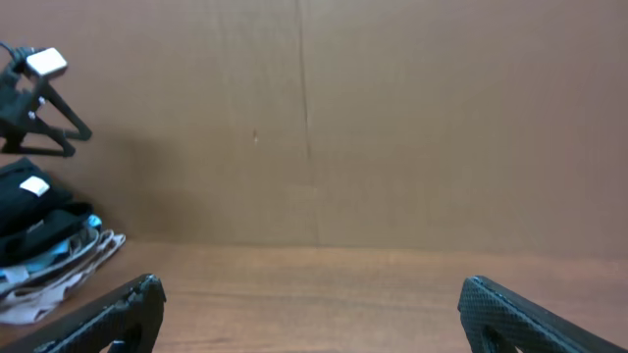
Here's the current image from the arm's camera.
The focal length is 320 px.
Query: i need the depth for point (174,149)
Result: 64 centimeters
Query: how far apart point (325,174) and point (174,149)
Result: 31 centimeters
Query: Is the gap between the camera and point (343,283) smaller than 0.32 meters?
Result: No
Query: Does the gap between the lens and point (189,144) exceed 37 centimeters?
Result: Yes
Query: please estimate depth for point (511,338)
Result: 7 centimeters
